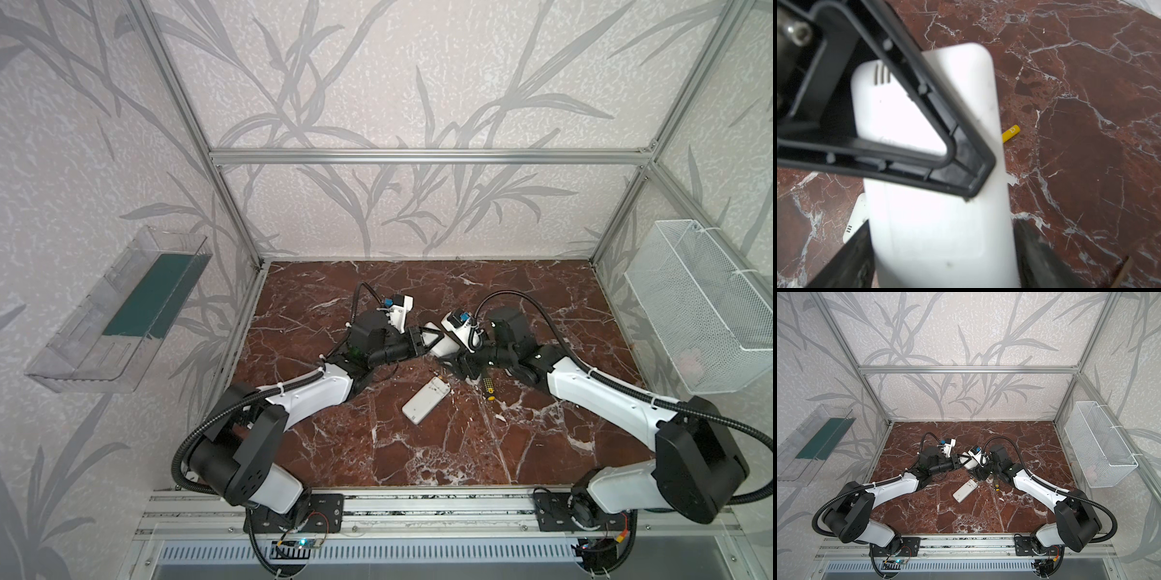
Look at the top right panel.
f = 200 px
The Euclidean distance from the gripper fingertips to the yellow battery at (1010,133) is 0.196 m.
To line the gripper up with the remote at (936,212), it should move 0.001 m left and 0.029 m up.
